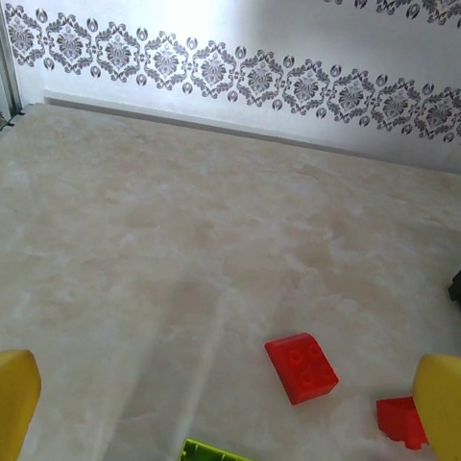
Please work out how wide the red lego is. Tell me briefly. Just about 1.4 inches.
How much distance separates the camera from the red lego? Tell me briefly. Estimated at 10.2 inches.
